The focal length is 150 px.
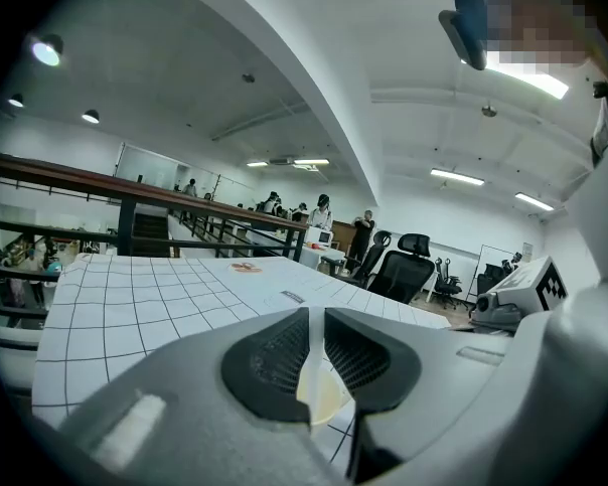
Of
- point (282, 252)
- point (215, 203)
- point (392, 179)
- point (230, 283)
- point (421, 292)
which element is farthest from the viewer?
point (392, 179)

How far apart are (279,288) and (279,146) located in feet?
16.722

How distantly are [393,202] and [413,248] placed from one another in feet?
11.165

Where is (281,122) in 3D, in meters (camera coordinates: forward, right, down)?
(3.131, -0.596, -2.975)

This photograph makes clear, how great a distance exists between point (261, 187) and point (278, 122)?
3060 millimetres

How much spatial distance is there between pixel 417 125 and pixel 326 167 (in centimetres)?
310.0

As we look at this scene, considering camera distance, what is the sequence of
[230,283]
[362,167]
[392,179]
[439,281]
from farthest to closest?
1. [392,179]
2. [439,281]
3. [362,167]
4. [230,283]

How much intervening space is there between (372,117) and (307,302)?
3.104 metres

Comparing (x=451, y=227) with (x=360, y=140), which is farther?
(x=451, y=227)

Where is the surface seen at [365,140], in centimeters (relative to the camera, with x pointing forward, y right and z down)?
(204.2, 98.6, -165.7)

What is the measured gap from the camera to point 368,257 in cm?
134.7

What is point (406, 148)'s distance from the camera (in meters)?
2.735

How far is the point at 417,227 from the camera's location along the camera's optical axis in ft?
11.553

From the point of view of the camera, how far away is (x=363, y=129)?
1.873m

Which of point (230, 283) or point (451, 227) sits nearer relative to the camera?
point (230, 283)

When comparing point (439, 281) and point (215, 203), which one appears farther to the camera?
point (439, 281)

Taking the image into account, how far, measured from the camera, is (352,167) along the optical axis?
221.2 centimetres

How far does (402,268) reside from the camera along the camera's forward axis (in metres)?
1.132

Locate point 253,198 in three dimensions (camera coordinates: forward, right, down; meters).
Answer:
(5.940, -2.090, -1.797)

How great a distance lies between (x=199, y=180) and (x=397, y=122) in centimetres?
630.1

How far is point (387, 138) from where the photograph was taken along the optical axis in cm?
266.9

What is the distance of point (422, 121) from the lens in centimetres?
181.0

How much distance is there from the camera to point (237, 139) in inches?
173.54
